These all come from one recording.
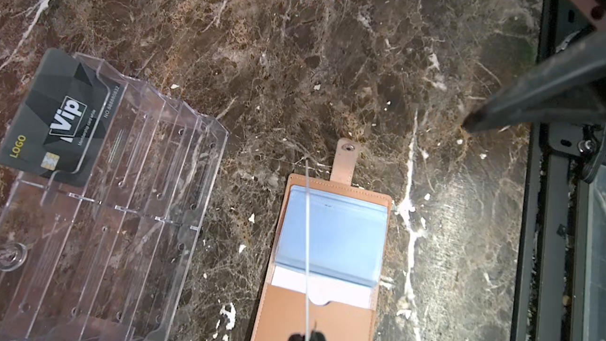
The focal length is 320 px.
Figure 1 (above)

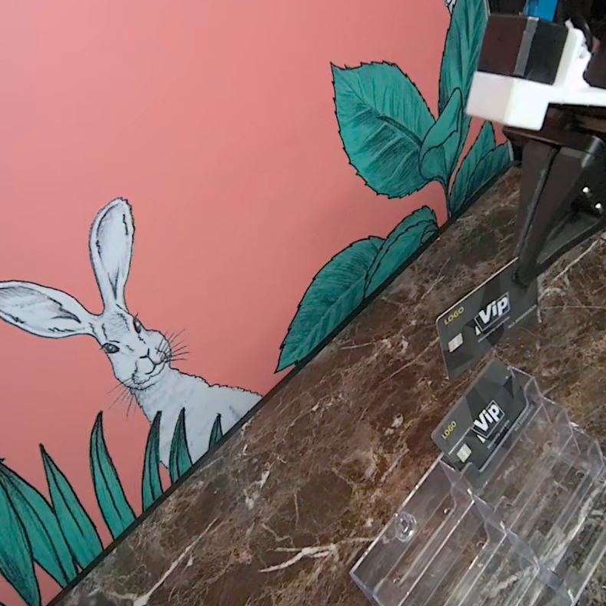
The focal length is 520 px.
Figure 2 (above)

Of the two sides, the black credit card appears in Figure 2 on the right.
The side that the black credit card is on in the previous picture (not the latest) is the left.
